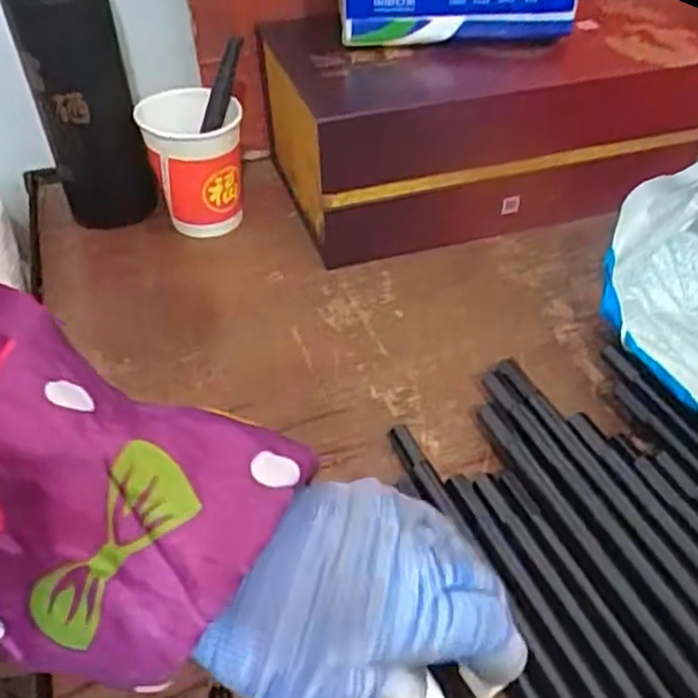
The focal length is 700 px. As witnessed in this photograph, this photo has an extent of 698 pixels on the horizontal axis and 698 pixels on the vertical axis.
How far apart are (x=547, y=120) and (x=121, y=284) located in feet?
1.046

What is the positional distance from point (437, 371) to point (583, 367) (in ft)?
0.290

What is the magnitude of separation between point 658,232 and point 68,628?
37.2 centimetres

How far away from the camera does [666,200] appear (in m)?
0.417

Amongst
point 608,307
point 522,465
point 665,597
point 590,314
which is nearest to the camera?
point 665,597

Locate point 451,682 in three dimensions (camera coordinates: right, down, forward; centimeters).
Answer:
(3.6, 11.7, 24.2)

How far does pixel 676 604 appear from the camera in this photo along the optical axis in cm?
30.1

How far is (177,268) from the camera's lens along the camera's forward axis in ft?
1.654

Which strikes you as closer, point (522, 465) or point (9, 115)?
point (522, 465)

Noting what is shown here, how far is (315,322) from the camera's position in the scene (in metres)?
0.460

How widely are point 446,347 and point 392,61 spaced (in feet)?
0.724

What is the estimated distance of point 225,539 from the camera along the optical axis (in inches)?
8.58

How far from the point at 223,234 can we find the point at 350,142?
12.8 centimetres

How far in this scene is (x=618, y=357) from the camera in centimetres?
39.2

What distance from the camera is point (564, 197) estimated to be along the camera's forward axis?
513mm

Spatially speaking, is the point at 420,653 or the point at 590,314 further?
the point at 590,314

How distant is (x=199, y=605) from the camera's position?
0.688ft

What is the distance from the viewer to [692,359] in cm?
39.0

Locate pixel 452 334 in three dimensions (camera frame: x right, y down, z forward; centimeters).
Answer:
(6.7, -1.0, 45.0)

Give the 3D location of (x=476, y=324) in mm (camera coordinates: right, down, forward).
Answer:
(84, -16, 458)

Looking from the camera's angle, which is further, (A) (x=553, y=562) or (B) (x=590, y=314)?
(B) (x=590, y=314)

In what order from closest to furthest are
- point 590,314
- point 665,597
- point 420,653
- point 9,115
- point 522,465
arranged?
point 420,653 < point 665,597 < point 522,465 < point 590,314 < point 9,115

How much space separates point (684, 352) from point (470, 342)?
12.5 cm
